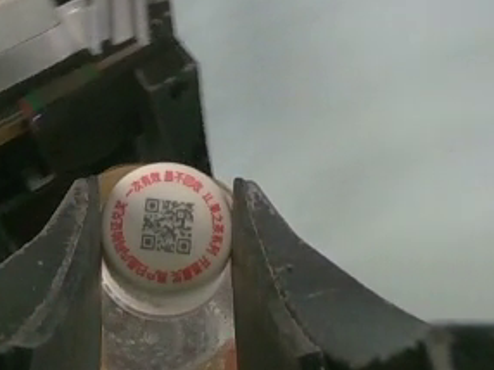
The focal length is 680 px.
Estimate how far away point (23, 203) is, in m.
0.262
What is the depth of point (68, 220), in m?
0.115
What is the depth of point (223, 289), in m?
0.137
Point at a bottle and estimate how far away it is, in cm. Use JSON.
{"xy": [168, 343], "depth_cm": 14.7}
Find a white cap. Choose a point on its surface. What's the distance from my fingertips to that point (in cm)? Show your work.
Where the fingertips would meet: pixel (173, 191), depth: about 14.9 cm
White cap: pixel (164, 213), depth: about 13.2 cm
Forward = object depth - fingertip depth = 13.2 - 14.9 = -1.7 cm
Right of the fingertips: about -0.1 cm
Down from the fingertips: about 0.2 cm
Straight-line distance = sqrt(forward^2 + right^2 + down^2) = sqrt((-1.7)^2 + (-0.1)^2 + 0.2^2) = 1.7 cm
